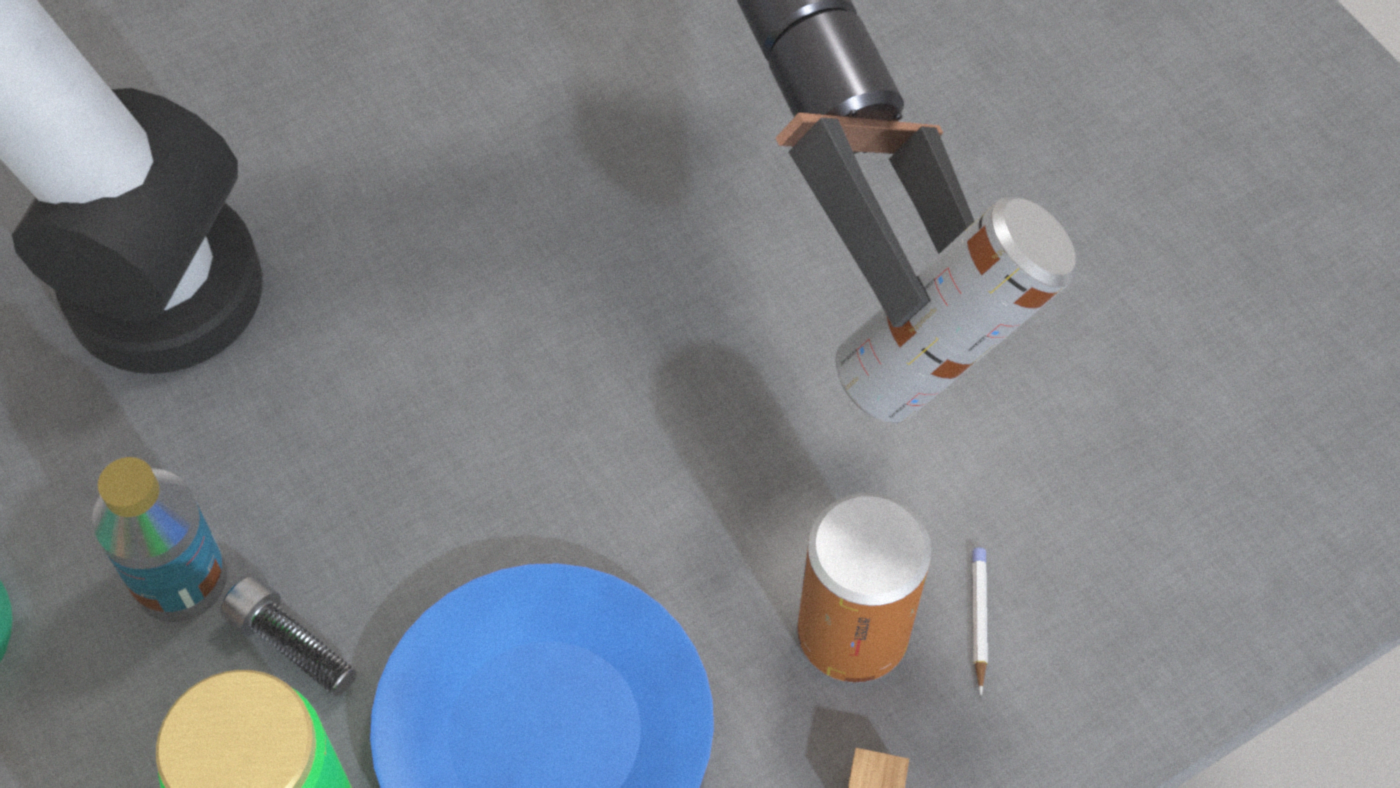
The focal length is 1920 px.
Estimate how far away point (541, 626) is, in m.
1.125
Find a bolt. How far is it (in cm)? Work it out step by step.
Pixel: (284, 633)
Edges: (231, 589), (348, 687)
Size in the image = sqrt((348 - 231)^2 + (687 - 589)^2) = 153 px
Actual size: about 9.0 cm
Distance = focal length * actual size / size in the image = 1920 * 9.0 / 153 = 112.9 cm
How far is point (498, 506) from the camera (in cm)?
117.1
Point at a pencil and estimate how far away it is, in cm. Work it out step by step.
Pixel: (979, 614)
Edges: (979, 548), (981, 694)
Size in the image = sqrt((981 - 979)^2 + (694 - 548)^2) = 146 px
Actual size: about 9.0 cm
Distance = focal length * actual size / size in the image = 1920 * 9.0 / 146 = 118.4 cm
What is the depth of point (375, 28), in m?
1.356
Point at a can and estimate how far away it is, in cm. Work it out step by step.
Pixel: (959, 310)
Edges: (851, 398), (1057, 221)
Size in the image = sqrt((1057 - 851)^2 + (398 - 221)^2) = 272 px
Actual size: about 13.9 cm
Distance = focal length * actual size / size in the image = 1920 * 13.9 / 272 = 98.1 cm
